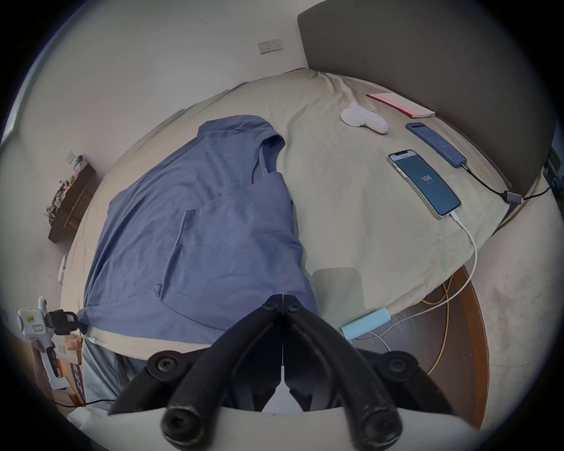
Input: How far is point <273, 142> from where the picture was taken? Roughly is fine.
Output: 32 cm
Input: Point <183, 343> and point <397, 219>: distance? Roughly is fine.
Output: 32 cm
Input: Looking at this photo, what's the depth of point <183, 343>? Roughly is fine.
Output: 15 cm
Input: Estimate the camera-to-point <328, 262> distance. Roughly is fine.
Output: 18 cm
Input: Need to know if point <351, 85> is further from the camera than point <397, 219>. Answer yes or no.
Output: yes
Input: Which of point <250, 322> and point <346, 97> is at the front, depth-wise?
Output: point <250, 322>
